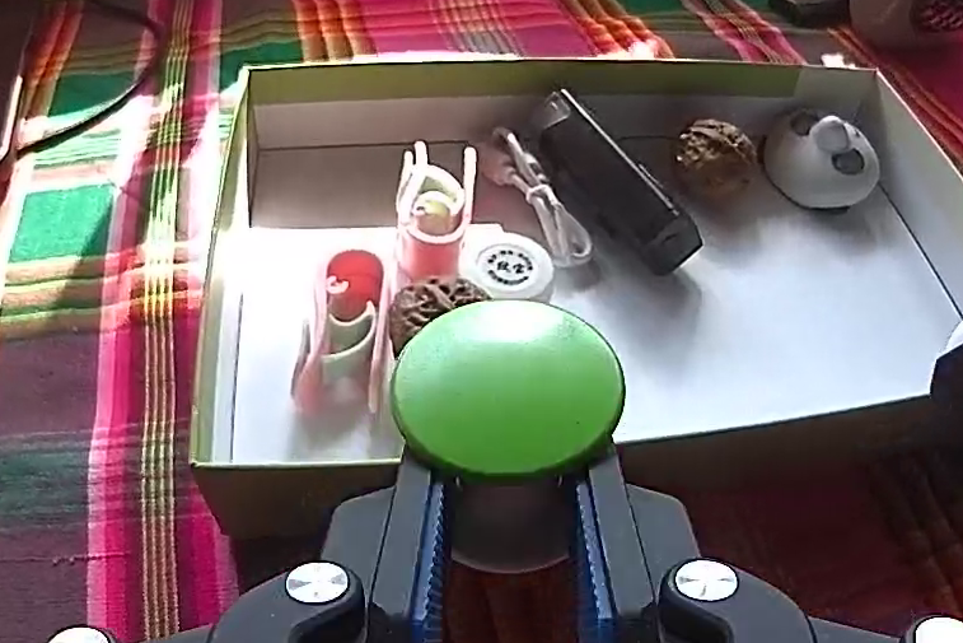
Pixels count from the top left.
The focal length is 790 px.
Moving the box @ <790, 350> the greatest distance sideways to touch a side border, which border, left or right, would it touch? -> Left
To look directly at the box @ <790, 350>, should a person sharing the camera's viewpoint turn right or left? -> Right
